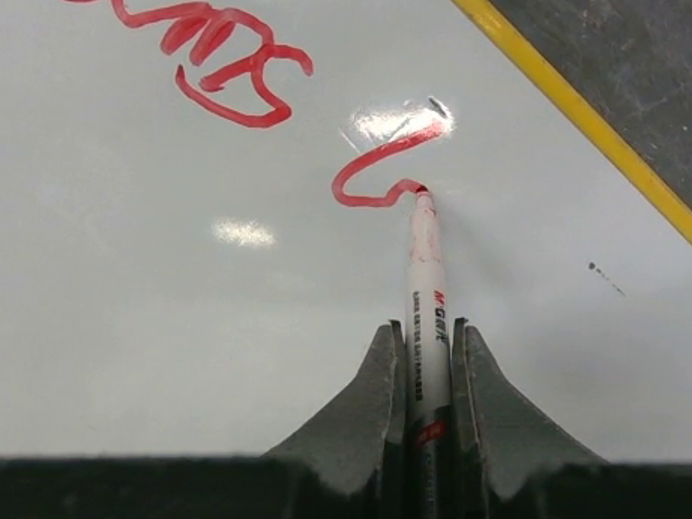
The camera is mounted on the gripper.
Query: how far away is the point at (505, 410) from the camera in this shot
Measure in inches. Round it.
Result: 4 inches.
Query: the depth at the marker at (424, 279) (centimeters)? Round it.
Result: 15 centimeters.
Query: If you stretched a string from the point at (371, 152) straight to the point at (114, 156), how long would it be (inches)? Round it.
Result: 3 inches.
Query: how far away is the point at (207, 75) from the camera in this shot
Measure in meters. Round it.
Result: 0.19 meters.
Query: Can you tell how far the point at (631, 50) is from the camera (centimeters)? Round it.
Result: 39 centimeters.
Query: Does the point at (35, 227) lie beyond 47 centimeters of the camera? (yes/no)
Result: No.
